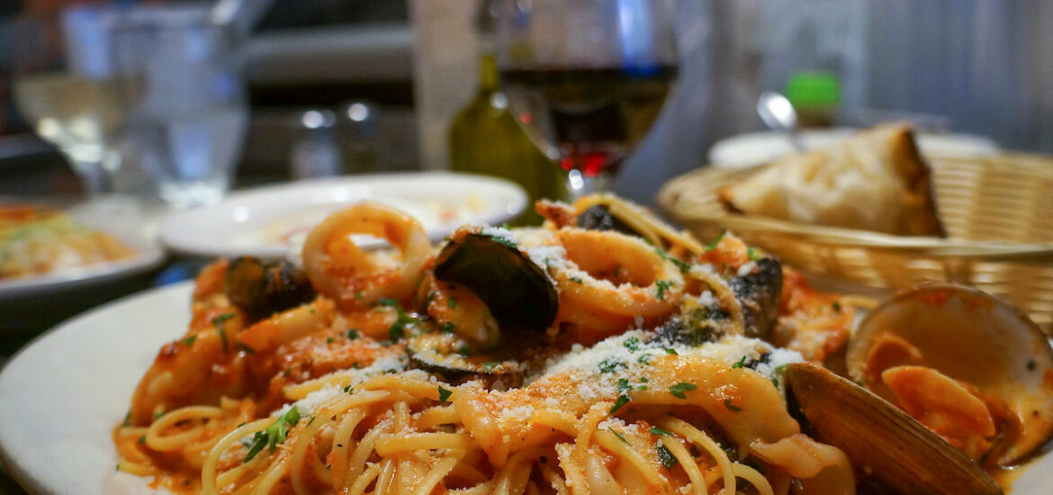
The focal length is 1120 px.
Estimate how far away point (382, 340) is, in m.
0.391
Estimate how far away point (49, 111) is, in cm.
81.1
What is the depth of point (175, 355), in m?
0.393
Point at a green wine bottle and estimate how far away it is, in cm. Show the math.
Pixel: (500, 144)
Endpoints: (483, 32), (540, 220)
Size in pixels = sqrt((540 - 483)^2 + (220 - 32)^2) = 196 px
Actual size ≈ 13.7 cm
Distance = focal length * actual size / size in pixels = 1120 * 13.7 / 196 = 78.3 cm
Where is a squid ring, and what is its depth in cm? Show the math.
Pixel: (617, 264)
Endpoints: (552, 270), (682, 294)
Size in pixels = sqrt((682 - 552)^2 + (294 - 270)^2) = 132 px
Actual size ≈ 4.4 cm
Distance = focal length * actual size / size in pixels = 1120 * 4.4 / 132 = 37.3 cm
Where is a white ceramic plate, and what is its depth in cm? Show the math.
Pixel: (324, 197)
Endpoints: (160, 232), (520, 191)
Size in pixels = sqrt((520 - 160)^2 + (232 - 191)^2) = 362 px
Actual size ≈ 20.0 cm
Distance = focal length * actual size / size in pixels = 1120 * 20.0 / 362 = 61.9 cm
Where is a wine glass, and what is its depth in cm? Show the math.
Pixel: (70, 91)
Endpoints: (45, 14), (103, 193)
Size in pixels = sqrt((103 - 45)^2 + (193 - 14)^2) = 188 px
Actual size ≈ 14.3 cm
Distance = focal length * actual size / size in pixels = 1120 * 14.3 / 188 = 85.2 cm
